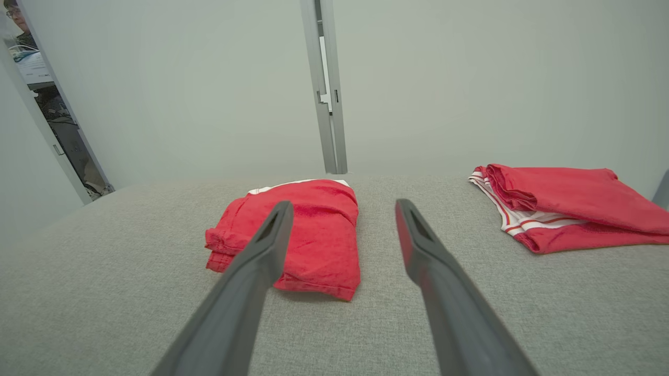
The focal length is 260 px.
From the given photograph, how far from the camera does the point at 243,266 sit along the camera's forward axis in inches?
2.98

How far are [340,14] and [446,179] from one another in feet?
1.68

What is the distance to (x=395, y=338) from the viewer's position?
0.706 ft

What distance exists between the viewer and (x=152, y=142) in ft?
3.16

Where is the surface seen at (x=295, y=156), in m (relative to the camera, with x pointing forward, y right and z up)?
(0.874, -0.130, 0.101)

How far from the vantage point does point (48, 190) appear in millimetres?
775

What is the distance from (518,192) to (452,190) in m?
0.10

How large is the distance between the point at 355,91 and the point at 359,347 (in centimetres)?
66.7

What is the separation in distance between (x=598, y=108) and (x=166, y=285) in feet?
3.27

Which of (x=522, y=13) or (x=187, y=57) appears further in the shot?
(x=187, y=57)

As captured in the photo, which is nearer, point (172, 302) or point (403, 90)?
point (172, 302)

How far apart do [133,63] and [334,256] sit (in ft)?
3.27

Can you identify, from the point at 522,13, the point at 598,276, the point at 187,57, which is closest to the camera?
the point at 598,276

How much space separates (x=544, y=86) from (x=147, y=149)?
130.6cm

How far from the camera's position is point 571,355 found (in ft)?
0.61

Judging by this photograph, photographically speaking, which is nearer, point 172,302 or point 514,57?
point 172,302

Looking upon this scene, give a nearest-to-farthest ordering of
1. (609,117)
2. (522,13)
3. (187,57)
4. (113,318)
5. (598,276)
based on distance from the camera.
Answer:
(598,276)
(113,318)
(522,13)
(609,117)
(187,57)

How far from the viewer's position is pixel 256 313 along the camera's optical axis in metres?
0.07

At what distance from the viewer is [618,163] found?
685 millimetres

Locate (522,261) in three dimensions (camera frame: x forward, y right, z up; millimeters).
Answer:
(268, 199, -79)

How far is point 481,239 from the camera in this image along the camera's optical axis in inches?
11.89

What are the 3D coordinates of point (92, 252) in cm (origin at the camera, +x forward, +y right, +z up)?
(37.5, -36.2, -9.8)

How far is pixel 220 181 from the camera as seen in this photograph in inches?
22.36
